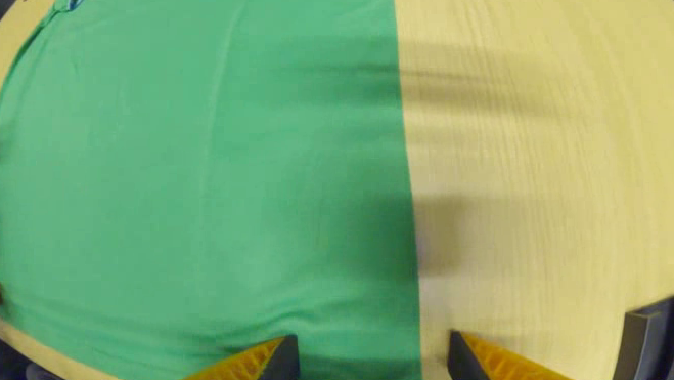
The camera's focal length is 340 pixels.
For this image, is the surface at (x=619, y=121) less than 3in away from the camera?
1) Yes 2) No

2) No

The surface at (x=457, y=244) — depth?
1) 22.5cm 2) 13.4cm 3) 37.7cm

2) 13.4cm

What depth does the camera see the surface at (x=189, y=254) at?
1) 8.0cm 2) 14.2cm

2) 14.2cm

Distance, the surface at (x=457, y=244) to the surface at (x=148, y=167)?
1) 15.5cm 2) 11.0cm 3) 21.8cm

1) 15.5cm

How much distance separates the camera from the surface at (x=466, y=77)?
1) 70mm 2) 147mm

2) 147mm

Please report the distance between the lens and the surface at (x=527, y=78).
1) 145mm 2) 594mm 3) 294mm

1) 145mm

